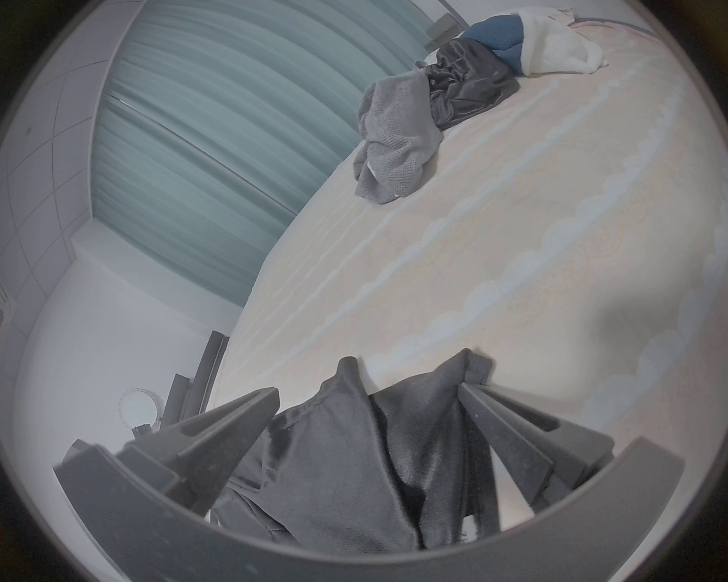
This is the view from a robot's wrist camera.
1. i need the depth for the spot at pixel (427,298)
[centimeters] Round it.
13cm
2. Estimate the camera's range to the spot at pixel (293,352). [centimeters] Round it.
25cm
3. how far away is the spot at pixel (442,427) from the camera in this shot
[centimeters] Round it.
8cm
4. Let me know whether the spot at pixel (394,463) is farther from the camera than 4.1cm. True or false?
true
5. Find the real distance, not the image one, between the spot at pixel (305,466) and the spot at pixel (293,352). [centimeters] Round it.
15cm
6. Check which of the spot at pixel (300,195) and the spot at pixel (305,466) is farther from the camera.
the spot at pixel (300,195)
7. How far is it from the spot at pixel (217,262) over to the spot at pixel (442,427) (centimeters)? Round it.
239cm
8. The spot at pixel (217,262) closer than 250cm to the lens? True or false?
true
